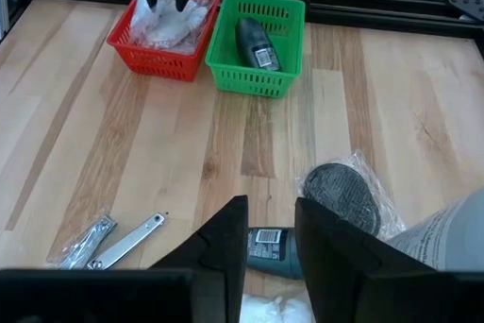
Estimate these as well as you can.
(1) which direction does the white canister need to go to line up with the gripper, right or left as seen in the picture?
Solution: Left.
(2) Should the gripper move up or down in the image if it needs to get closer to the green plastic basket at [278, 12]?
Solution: Up.
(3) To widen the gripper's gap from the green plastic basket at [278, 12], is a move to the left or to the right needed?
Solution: Left.
